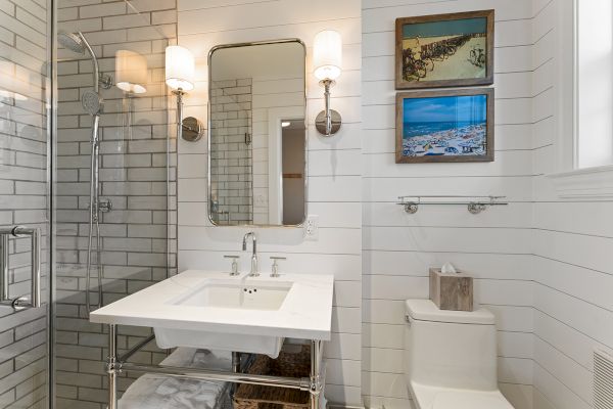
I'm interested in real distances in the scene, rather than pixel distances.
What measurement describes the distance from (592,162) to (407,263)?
3.03 ft

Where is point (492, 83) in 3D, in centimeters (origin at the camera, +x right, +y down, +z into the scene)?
(100, -65, 162)

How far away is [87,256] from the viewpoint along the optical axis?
134cm

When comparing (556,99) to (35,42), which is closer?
(35,42)

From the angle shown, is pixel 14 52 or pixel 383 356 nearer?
pixel 14 52

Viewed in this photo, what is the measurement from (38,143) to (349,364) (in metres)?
1.71

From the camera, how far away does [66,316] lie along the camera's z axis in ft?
4.11

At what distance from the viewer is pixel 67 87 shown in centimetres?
122

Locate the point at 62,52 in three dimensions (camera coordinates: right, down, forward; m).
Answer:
(-0.97, -0.60, 1.20)

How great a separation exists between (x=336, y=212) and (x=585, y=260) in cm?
108

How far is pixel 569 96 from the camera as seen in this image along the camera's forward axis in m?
1.34

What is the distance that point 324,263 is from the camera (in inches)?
64.4

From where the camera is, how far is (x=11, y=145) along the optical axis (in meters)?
1.07

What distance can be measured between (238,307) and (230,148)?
867 millimetres

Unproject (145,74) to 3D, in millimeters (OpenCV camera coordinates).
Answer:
(-888, -719, 1668)

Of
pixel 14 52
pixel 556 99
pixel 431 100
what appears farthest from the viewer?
pixel 431 100

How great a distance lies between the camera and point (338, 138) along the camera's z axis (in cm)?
163

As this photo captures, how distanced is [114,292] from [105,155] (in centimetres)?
67

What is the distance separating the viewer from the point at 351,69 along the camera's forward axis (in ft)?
5.28

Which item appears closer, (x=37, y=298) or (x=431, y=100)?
(x=37, y=298)

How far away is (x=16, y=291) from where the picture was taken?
3.63ft

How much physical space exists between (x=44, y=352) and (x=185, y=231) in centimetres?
80

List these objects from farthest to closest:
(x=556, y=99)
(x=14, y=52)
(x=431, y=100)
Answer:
(x=431, y=100)
(x=556, y=99)
(x=14, y=52)
